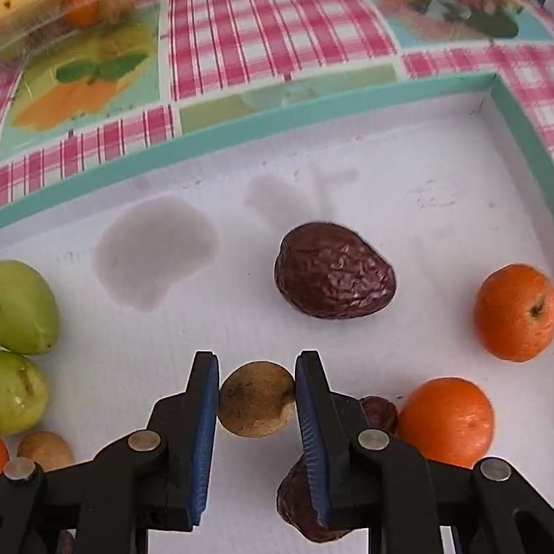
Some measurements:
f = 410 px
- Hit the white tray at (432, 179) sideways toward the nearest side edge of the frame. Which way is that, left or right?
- right
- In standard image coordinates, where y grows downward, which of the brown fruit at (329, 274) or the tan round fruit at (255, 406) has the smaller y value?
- the brown fruit
